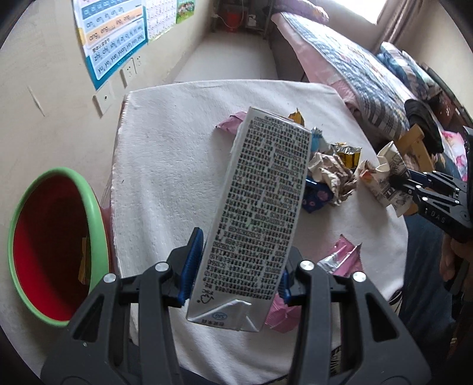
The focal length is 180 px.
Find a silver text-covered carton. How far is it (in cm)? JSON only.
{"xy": [260, 207], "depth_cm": 7.7}
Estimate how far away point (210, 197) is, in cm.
23.5
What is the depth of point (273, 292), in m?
0.071
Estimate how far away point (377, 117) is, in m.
0.401
